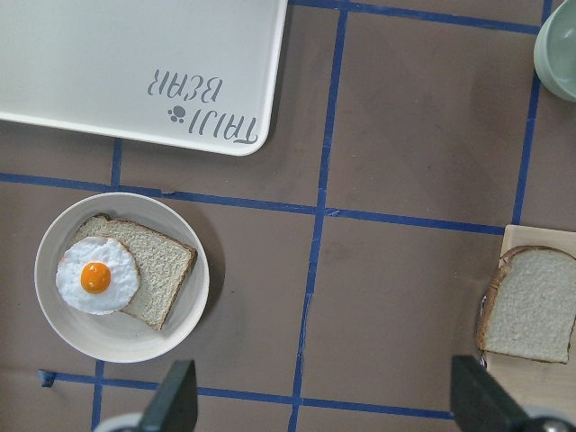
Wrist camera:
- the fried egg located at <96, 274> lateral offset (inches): left: 9.1
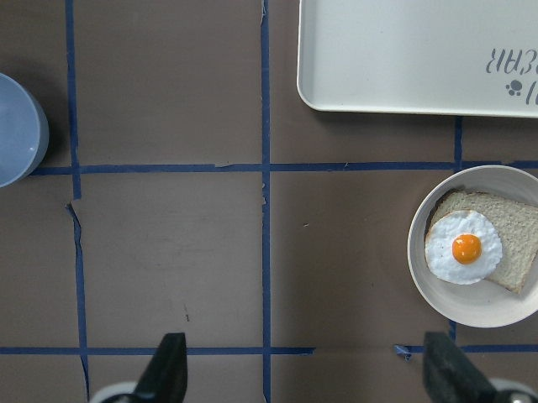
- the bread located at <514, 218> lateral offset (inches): right: 11.2
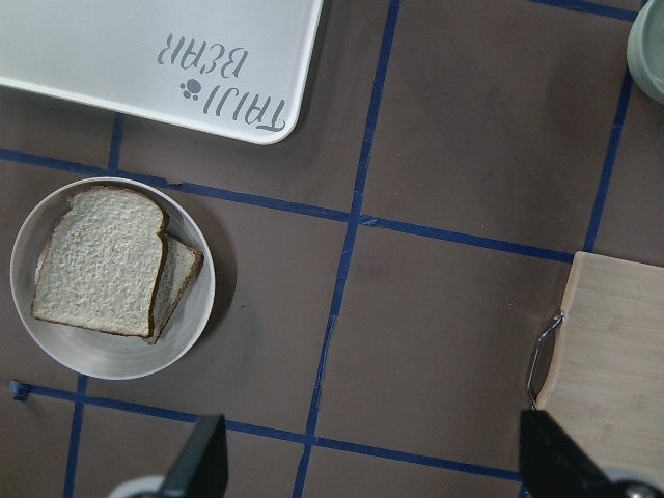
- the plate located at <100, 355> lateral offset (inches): left: 10.0
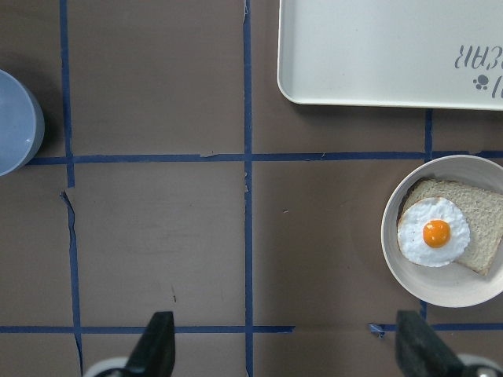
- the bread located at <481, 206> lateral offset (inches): right: 11.2
